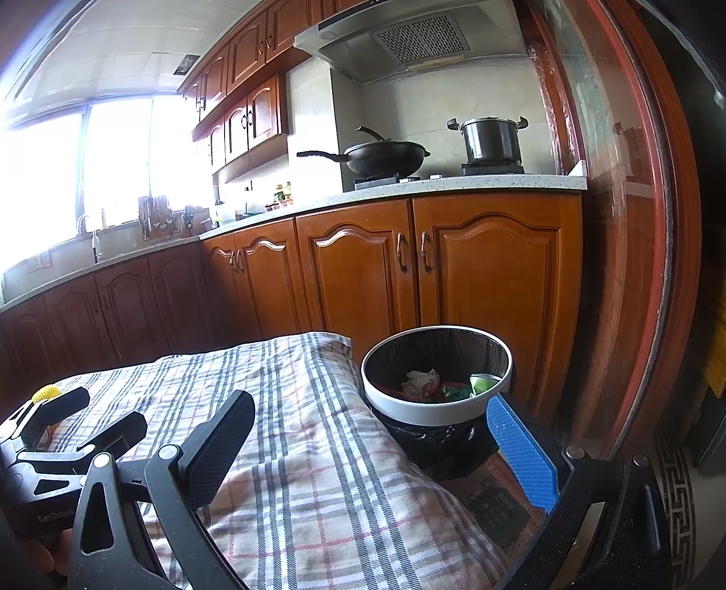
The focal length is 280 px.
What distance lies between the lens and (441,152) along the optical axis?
42.82 inches

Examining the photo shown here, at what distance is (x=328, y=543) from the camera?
0.147 m

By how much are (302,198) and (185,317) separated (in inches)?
37.77

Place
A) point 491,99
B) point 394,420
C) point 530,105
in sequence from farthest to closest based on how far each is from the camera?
point 491,99, point 530,105, point 394,420

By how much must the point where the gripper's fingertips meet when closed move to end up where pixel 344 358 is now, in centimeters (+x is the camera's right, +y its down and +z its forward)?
(-4.1, 4.2, 33.3)

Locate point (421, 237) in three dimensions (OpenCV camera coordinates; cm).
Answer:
(14.0, -19.5, 71.3)

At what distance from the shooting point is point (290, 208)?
0.925 metres

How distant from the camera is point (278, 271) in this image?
1072 mm

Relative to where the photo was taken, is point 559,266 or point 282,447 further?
point 559,266

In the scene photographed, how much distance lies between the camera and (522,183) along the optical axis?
504 millimetres

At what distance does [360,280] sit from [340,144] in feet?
2.261

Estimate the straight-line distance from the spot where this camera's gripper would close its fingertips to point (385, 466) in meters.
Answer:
0.124

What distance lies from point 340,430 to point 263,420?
0.334 ft

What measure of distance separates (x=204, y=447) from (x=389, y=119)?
1.470m

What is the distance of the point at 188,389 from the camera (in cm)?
37.0

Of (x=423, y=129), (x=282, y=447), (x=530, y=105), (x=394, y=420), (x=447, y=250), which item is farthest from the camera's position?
(x=423, y=129)

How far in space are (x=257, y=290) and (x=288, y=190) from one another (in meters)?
0.765

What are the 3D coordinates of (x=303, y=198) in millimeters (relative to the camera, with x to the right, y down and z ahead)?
(-320, -555, 1268)

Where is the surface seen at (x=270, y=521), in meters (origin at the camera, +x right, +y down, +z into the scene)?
(-0.077, 0.166, 0.164)

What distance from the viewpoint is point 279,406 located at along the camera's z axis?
32.5 centimetres

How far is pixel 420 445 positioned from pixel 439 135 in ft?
4.119

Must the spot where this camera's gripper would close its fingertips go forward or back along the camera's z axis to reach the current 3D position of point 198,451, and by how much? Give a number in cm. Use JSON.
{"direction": "back", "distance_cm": 6.6}

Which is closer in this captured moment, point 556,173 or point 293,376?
point 293,376

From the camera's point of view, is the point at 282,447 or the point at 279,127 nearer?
the point at 282,447

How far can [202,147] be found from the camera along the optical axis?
5.281 feet

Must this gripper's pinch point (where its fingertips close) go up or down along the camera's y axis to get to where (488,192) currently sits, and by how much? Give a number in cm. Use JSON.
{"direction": "up", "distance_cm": 32.0}

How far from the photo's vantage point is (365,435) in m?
0.252
